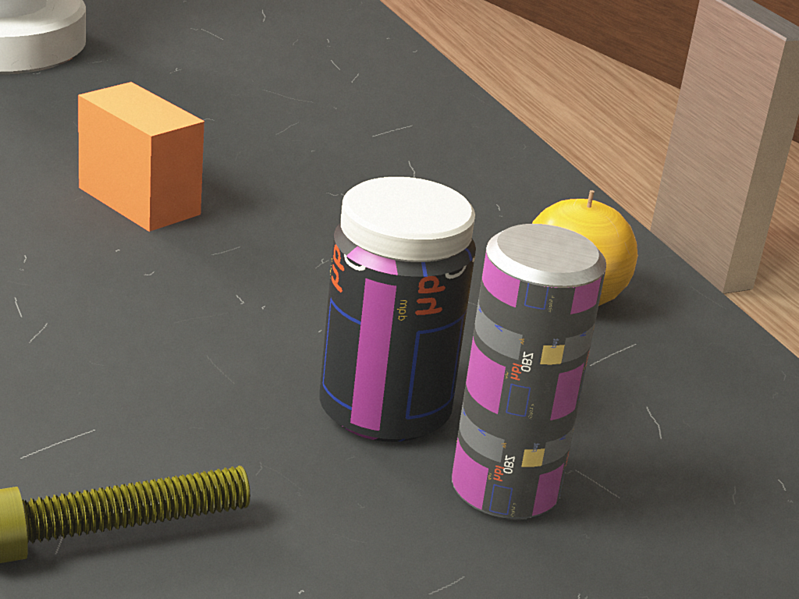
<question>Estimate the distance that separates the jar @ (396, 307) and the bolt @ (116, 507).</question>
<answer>Roughly 15.8 cm</answer>
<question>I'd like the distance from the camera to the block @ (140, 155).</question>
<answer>Roughly 86.8 cm</answer>
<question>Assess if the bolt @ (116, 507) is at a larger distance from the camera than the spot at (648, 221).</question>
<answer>No</answer>
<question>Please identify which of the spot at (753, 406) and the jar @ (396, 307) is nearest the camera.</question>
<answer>The jar @ (396, 307)</answer>
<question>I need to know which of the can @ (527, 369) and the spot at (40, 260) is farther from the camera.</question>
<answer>The spot at (40, 260)</answer>
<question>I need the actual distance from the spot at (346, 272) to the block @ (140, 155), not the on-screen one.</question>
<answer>Roughly 24.0 cm</answer>
